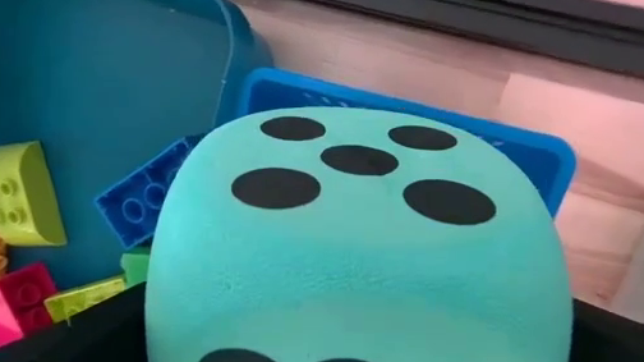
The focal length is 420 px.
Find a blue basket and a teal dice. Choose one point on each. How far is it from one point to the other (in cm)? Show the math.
Blue basket: at (279, 88), depth ≈ 14.7 cm
Teal dice: at (360, 302), depth ≈ 6.8 cm
Difference across the image ≈ 6.2 cm
Depth difference = 14.7 − 6.8 = 7.9 cm
Total distance = √(difference across the image² + depth difference²) = √(6.2² + 7.9²) = 10.0 cm
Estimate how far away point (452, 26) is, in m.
0.160
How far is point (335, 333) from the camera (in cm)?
6.9
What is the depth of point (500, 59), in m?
0.174
